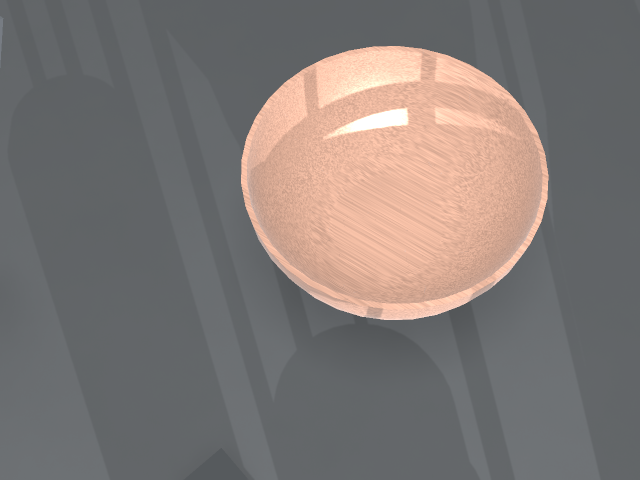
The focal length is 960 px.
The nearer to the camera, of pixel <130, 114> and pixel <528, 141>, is pixel <528, 141>.
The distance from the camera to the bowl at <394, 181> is 56 cm.
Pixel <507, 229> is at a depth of 52 cm.
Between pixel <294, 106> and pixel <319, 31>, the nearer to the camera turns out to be pixel <294, 106>.
